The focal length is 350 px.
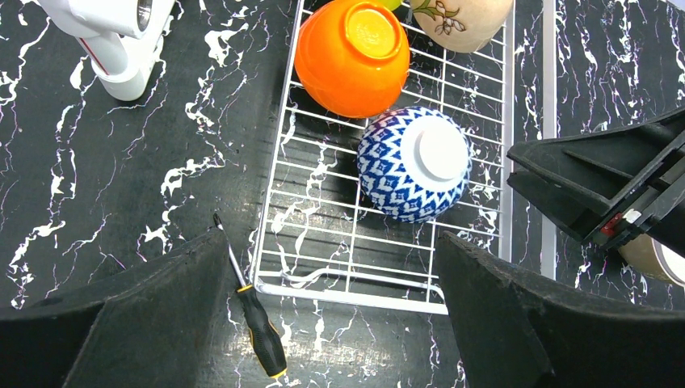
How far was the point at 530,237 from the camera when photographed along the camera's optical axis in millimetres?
445

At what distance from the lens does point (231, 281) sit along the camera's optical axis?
32.6 cm

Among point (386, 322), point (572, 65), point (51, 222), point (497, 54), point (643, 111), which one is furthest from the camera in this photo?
point (643, 111)

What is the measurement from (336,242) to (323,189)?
57 mm

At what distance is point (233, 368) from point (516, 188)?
306mm

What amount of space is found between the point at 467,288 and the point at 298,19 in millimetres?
301

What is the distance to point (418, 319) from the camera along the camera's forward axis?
0.379 metres

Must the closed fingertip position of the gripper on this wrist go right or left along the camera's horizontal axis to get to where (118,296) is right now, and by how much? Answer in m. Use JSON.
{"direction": "left", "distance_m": 0.046}

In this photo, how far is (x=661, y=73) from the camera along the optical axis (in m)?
0.585

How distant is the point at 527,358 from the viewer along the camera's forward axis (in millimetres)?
81

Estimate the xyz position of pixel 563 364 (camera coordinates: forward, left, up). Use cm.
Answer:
(6.8, -4.5, -3.3)

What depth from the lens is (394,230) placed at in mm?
386

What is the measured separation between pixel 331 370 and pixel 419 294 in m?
0.122

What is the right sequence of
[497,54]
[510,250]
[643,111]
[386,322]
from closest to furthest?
1. [386,322]
2. [510,250]
3. [497,54]
4. [643,111]

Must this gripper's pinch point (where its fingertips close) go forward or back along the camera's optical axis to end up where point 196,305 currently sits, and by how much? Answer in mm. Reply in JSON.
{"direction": "back", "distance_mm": 34}

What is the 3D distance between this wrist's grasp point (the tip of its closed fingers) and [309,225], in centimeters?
21.0

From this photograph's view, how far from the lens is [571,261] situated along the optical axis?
1.507ft

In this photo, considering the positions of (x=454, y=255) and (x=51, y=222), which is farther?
(x=51, y=222)

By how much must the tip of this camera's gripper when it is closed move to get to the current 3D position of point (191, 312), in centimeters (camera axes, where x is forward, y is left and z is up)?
(-3.8, 4.4, -1.9)

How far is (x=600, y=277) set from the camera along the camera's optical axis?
47.2cm

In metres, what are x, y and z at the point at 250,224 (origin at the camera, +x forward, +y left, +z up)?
(0.339, 0.084, -0.026)

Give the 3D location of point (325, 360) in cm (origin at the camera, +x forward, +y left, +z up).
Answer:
(34.2, 1.1, -16.0)

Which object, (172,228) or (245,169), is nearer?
(172,228)

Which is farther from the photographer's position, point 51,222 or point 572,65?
point 572,65

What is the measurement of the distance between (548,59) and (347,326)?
0.344m

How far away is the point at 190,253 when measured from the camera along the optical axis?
0.111 meters

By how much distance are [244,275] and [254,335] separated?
0.055 m
